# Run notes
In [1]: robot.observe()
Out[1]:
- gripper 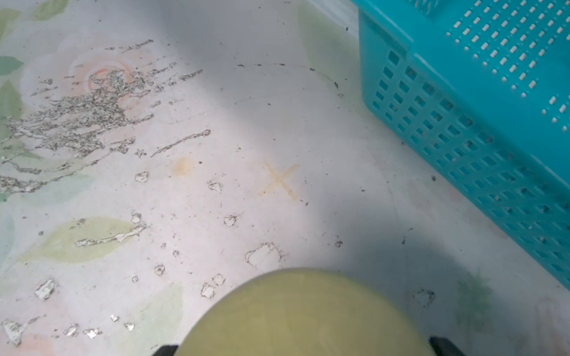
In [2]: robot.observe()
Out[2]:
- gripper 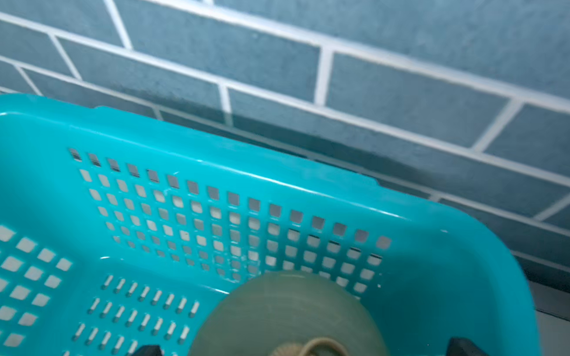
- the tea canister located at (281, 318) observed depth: 11.6 centimeters
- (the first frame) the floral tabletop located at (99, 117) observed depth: 20.5 centimeters
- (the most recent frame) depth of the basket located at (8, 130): 14.7 centimeters
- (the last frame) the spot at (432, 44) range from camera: 13.3 centimeters
